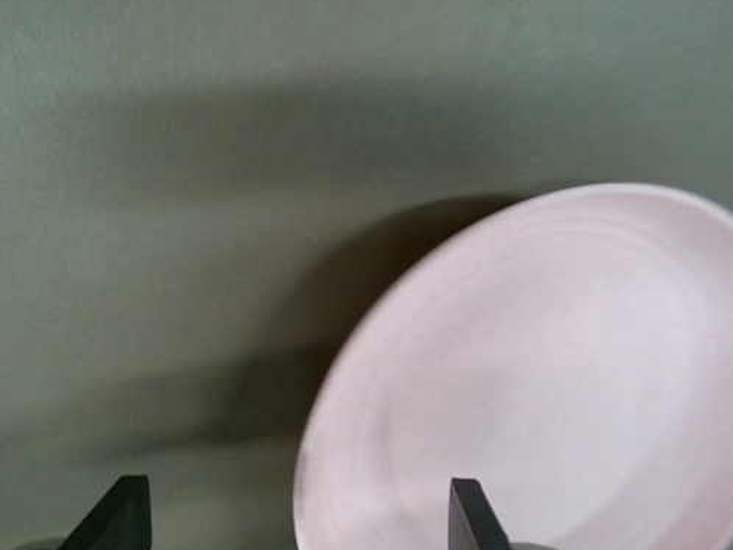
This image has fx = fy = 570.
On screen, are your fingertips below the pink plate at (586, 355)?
Yes.
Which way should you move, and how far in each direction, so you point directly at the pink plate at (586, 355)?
Needs 0.113 m right and 0.034 m up to point at the pink plate at (586, 355).
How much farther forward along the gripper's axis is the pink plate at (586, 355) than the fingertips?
0.072 m more.
